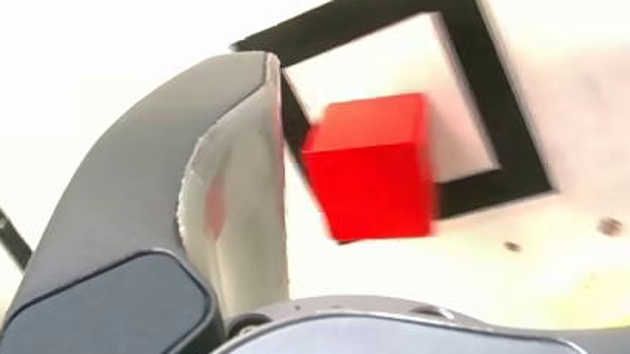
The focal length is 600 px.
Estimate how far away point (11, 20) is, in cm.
27.1
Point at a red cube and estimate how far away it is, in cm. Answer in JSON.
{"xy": [367, 151], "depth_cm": 20.6}
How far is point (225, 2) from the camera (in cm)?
23.9
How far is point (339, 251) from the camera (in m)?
0.280
